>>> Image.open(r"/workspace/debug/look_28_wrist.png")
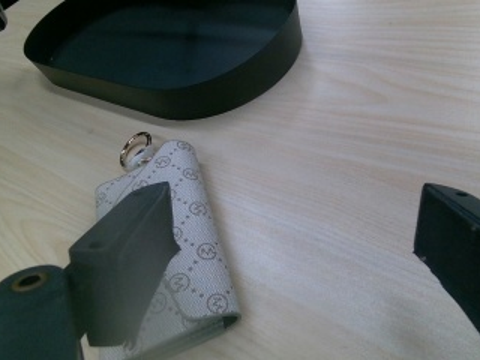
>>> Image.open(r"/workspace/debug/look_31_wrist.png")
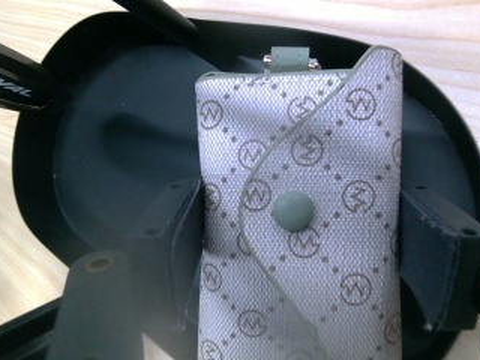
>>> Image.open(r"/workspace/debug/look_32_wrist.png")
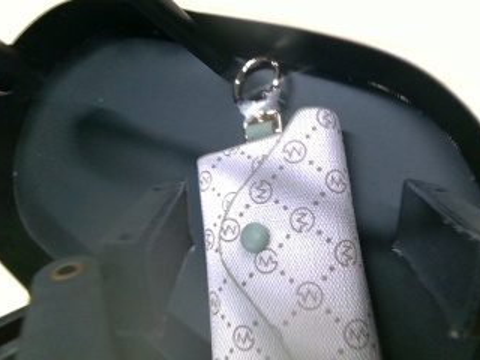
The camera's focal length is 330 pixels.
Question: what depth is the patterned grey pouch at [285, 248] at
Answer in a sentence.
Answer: The picture puts the patterned grey pouch at [285, 248] at a depth of 4.3 inches.

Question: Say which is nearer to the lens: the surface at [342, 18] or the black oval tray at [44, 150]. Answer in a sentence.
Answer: Looking at the surface at [342, 18] and the black oval tray at [44, 150], what sits nearer the lens is the surface at [342, 18].

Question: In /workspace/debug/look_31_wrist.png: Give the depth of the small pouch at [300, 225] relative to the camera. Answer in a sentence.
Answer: The small pouch at [300, 225] sits 3.2 inches from the camera.

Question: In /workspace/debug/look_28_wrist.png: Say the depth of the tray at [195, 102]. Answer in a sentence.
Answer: Relative to the camera, the tray at [195, 102] sits at a depth of 8.8 inches.

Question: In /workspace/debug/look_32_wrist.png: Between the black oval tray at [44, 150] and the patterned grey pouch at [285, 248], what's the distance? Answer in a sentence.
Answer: The Euclidean distance from the black oval tray at [44, 150] to the patterned grey pouch at [285, 248] measures 7.7 inches.

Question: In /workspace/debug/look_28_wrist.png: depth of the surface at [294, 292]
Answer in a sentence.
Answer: The surface at [294, 292] is at a depth of 5.8 inches.

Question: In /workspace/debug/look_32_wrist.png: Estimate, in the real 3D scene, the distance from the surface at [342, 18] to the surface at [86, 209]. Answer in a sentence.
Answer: The actual distance between the surface at [342, 18] and the surface at [86, 209] is close to 6.8 inches.

